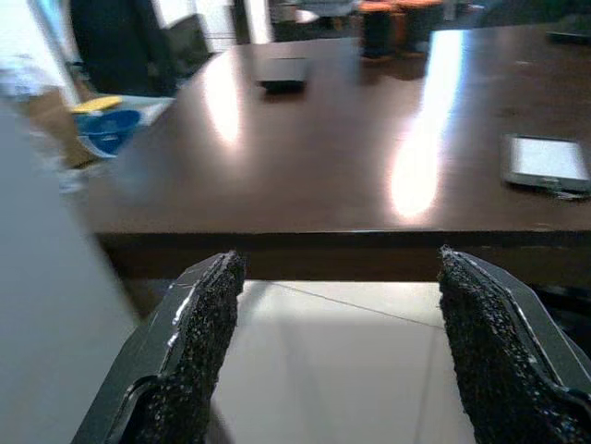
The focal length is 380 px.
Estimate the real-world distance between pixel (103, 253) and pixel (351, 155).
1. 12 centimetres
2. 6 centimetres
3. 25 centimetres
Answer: 3
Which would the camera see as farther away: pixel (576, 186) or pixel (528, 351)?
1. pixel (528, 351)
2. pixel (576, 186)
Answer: 2
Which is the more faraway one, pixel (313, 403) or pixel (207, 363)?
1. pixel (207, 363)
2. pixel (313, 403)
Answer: 2
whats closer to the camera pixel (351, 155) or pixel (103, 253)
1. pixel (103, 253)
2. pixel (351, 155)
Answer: 1
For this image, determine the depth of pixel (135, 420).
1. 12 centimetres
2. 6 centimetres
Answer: 2
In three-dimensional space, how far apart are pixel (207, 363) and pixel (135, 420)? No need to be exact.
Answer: 2 centimetres
